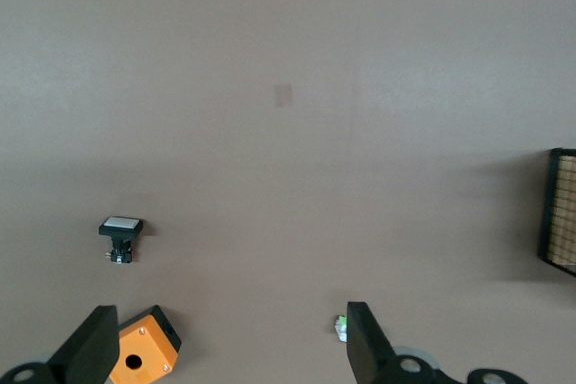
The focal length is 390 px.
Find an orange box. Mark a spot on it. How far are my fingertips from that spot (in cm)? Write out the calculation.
Where the fingertips would meet: pixel (234, 312), depth: about 16.4 cm
Orange box: pixel (150, 342), depth: about 49.5 cm
Ahead = object depth - fingertip depth = 49.5 - 16.4 = 33.1 cm
Right of the fingertips: about -12.9 cm
Down from the fingertips: about 16.4 cm
Total distance = sqrt(ahead^2 + right^2 + down^2) = sqrt(33.1^2 + (-12.9)^2 + 16.4^2) = 39.1 cm
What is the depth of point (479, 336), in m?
0.556
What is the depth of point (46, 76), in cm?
52.0
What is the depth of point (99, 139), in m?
0.529
